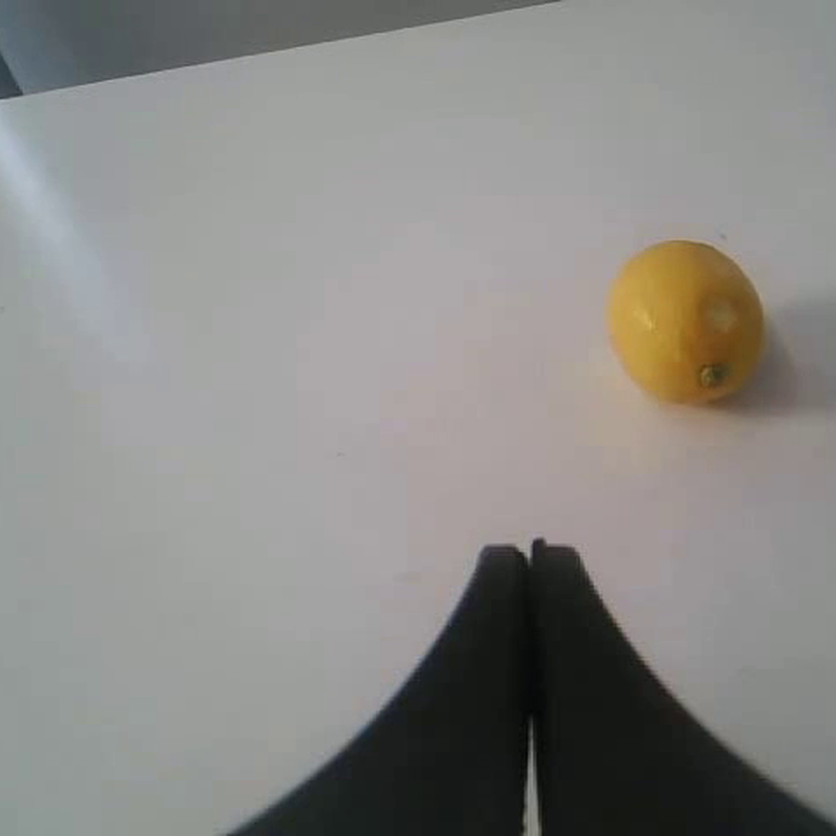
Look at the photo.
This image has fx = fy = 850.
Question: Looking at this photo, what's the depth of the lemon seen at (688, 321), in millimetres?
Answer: 282 millimetres.

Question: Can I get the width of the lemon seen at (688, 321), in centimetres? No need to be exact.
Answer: 5 centimetres.

